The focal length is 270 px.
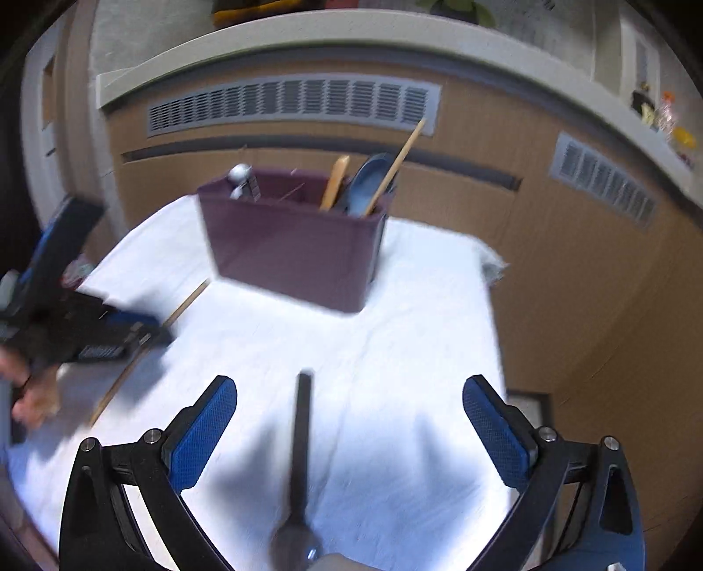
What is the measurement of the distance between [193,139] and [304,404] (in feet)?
1.720

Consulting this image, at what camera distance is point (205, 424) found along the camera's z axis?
7.8 cm

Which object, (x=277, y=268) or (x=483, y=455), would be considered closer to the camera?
(x=483, y=455)

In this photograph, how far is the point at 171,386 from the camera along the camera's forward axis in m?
0.186

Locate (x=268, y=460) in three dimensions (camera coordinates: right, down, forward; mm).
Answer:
(-57, 113, 157)

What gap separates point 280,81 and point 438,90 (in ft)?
0.786

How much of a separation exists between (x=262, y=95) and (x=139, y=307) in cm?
36.5

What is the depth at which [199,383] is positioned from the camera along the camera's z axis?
192 millimetres

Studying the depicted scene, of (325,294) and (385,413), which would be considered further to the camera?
(325,294)

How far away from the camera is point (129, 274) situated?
0.281 m

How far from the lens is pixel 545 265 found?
40.5 cm

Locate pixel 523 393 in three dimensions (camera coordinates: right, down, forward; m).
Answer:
(0.584, 0.321, 0.737)

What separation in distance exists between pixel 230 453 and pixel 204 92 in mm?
548

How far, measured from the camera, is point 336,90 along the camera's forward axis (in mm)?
314

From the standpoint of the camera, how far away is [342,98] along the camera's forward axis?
1.051 ft

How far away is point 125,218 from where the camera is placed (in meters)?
0.577

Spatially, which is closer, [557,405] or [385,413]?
[385,413]

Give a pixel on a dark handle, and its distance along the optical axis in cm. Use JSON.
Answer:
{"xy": [302, 439], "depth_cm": 17.0}
